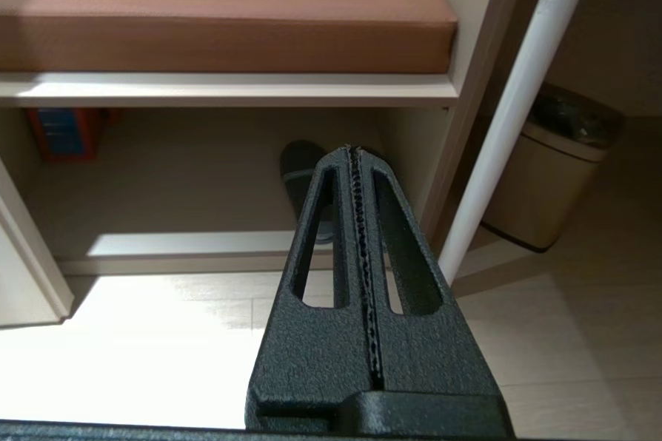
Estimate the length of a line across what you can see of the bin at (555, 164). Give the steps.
Real size ≈ 32.4 cm
Edges: (519, 244), (586, 97)
Size in the image = √((586 − 519)² + (244 − 97)²) = 162 px
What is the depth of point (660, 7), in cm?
116.2
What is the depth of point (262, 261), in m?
0.936
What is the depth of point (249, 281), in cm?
94.4
